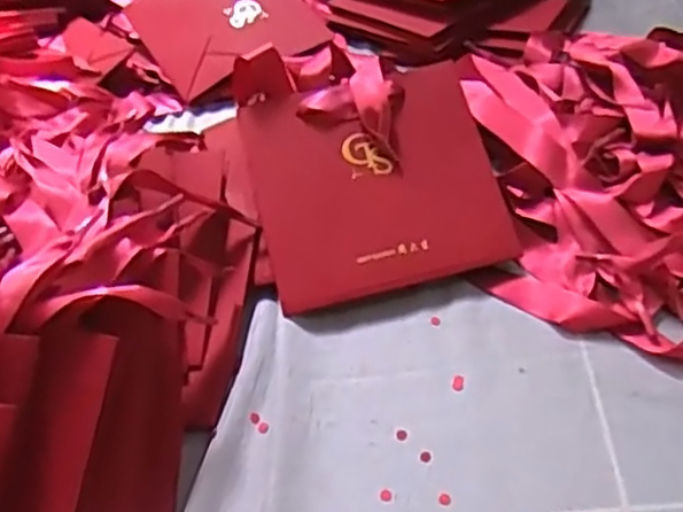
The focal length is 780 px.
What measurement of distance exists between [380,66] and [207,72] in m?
0.216

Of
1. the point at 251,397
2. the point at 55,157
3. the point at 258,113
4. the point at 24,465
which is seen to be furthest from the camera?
the point at 258,113

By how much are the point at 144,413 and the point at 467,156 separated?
0.245 metres

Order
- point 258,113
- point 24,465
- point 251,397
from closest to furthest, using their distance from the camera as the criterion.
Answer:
point 24,465, point 251,397, point 258,113

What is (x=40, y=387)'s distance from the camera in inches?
13.19

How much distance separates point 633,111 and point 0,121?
1.403 ft

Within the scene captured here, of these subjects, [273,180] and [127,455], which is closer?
[127,455]

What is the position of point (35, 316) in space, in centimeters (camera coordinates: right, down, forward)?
(-13.2, 2.6, 34.5)

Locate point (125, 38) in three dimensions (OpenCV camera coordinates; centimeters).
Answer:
(-19.5, -19.7, 72.0)

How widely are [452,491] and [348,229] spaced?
16.3 cm

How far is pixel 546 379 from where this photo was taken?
0.395 metres

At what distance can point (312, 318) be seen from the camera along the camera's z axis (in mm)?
439

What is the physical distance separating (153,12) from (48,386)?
47.6cm

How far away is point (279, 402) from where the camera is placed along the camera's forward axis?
1.302 ft

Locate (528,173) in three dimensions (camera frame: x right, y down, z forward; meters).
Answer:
(0.116, -0.051, 0.480)

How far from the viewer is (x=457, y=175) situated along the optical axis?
47.0 centimetres

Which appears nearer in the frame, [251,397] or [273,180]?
[251,397]

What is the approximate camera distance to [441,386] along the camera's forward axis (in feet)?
1.312

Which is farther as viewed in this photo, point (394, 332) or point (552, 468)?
point (394, 332)

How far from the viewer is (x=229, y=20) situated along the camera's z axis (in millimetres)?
705

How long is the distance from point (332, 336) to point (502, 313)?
95 mm

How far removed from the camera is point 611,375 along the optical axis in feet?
1.282

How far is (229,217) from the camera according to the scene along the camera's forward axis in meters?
0.471
